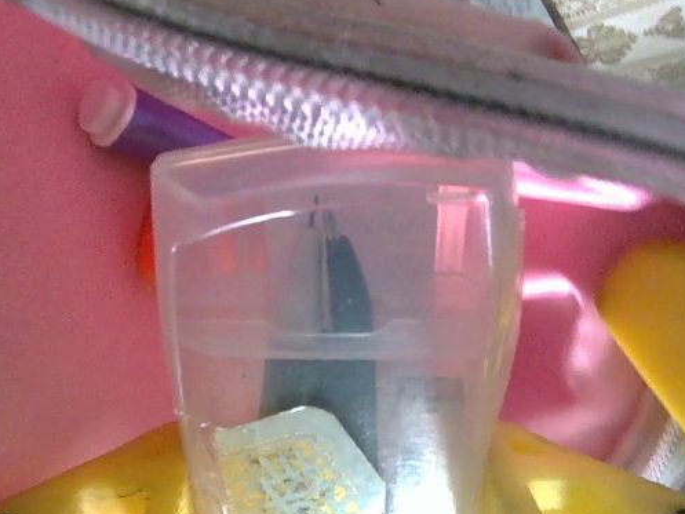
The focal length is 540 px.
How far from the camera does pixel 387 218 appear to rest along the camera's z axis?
63 millimetres

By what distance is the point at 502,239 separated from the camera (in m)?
0.064

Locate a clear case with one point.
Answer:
[334, 341]

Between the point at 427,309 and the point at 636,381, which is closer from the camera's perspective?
the point at 427,309

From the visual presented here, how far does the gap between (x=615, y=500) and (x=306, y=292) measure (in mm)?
45

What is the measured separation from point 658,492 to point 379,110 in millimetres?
58

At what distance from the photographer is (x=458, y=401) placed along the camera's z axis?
6.6cm

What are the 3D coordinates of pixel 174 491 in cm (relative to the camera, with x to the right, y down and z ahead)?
(-2.2, 3.1, 7.0)

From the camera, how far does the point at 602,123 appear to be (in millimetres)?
61

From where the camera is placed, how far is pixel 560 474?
0.071 metres

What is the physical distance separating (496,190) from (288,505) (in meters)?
0.046

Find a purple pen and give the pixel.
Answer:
(149, 132)

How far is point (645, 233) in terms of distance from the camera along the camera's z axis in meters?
0.090

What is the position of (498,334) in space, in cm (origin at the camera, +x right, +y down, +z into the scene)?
(1.9, 0.9, 6.6)

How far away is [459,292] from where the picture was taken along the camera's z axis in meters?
0.064

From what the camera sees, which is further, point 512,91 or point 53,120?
point 53,120

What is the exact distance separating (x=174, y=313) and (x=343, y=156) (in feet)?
0.092

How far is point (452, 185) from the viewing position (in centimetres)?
6.2

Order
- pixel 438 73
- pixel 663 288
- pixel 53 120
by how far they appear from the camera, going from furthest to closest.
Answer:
pixel 53 120, pixel 663 288, pixel 438 73
